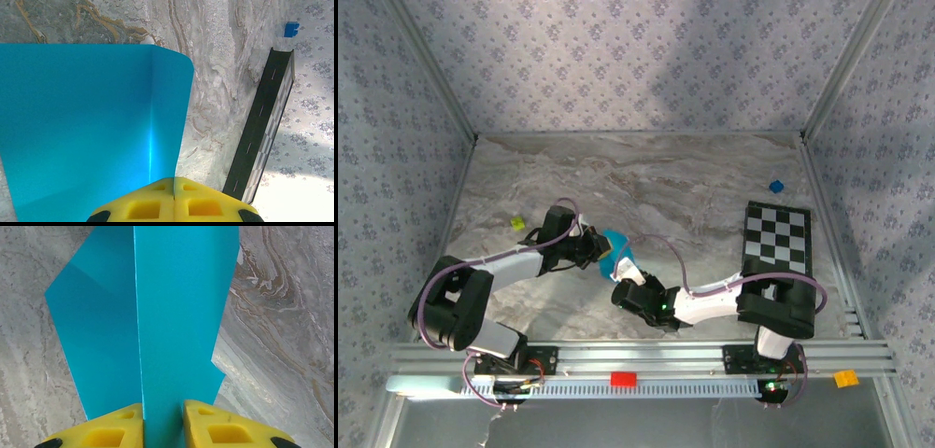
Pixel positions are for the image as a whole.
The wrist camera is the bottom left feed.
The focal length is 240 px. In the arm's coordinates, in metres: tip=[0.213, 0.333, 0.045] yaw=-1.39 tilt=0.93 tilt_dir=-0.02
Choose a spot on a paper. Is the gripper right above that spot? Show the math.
Paper: at (176, 298)
Spot straight below the gripper: (167, 413)
Offset right in the image ~ 0.002 m
Offset up in the image ~ 0.044 m
Image right, in the arm's axes = (cos(yaw), sin(yaw)) = (cos(-1.39), sin(-1.39)) = (0.180, -0.984)
Image up, in the arm's axes = (-sin(yaw), cos(yaw)) = (0.984, 0.180)
Move = offset right * image right + offset up * image up = 0.002 * (0.180, -0.984) + 0.044 * (0.984, 0.180) = (0.044, 0.006) m
Target = tip + move = (0.213, 0.333) + (0.044, 0.006) = (0.257, 0.339) m
Length of the move = sqrt(0.044**2 + 0.006**2) = 0.044 m
Lined up (within 0.02 m)? 0.044 >= 0.02, so no
